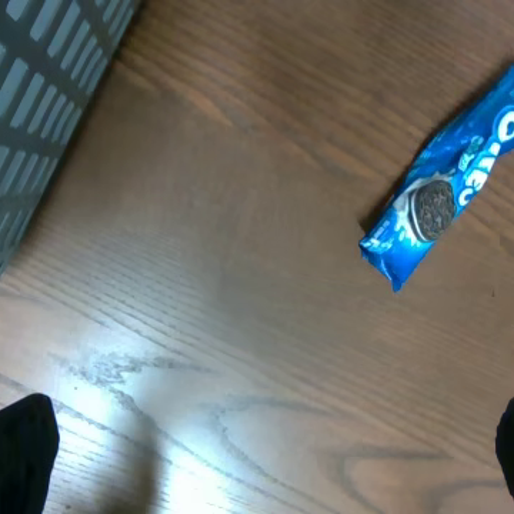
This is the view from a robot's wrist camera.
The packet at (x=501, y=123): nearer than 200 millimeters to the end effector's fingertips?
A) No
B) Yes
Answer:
A)
